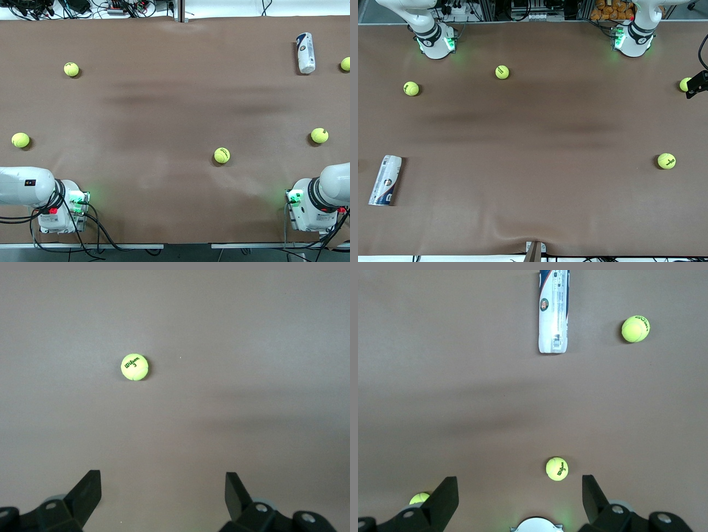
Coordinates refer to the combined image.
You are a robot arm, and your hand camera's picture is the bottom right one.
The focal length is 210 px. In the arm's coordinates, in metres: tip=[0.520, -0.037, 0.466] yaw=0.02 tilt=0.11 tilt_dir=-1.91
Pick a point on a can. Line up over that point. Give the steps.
Can: at (554, 310)
Going straight down, the gripper lands at: (535, 386)
Gap right in the picture ~ 0.049 m
Gap up in the picture ~ 0.196 m
Picture right, in the arm's axes = (cos(yaw), sin(yaw)) = (cos(0.02), sin(0.02)) = (1.000, 0.020)
Picture up, in the arm's axes = (-sin(yaw), cos(yaw)) = (-0.020, 1.000)
Move = gap right * picture right + gap up * picture up = 0.049 * (1.000, 0.020) + 0.196 * (-0.020, 1.000) = (0.045, 0.197) m
Goal = tip + move = (0.520, -0.037) + (0.045, 0.197) = (0.565, 0.160) m
Length of the move = sqrt(0.045**2 + 0.197**2) = 0.202 m
Lined up to begin with (within 0.02 m)? 0.202 >= 0.02, so no
